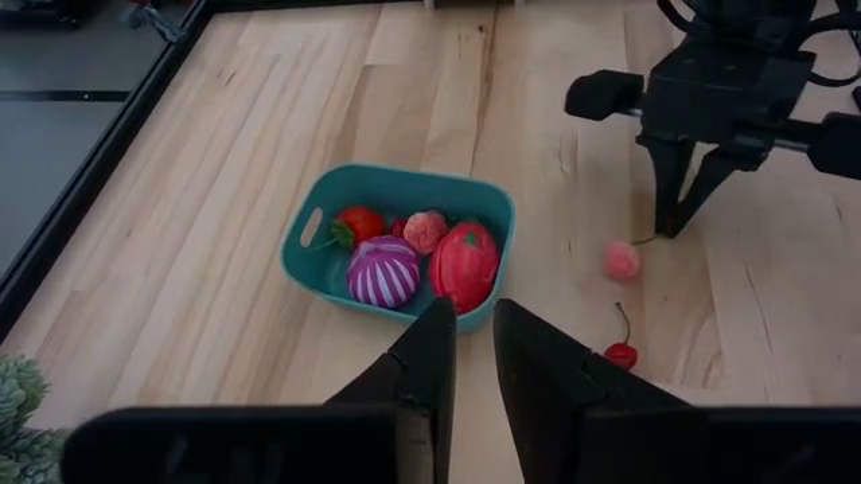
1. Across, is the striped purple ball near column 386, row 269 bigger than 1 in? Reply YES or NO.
YES.
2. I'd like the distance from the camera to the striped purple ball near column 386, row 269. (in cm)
31
